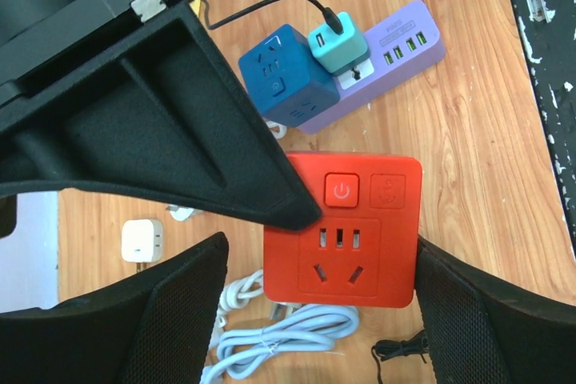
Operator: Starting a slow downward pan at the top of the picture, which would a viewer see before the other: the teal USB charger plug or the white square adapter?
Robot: the teal USB charger plug
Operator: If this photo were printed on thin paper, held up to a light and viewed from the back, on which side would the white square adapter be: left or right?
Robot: right
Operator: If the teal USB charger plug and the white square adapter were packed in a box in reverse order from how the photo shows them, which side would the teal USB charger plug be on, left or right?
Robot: left
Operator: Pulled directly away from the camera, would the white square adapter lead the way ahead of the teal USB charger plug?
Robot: yes
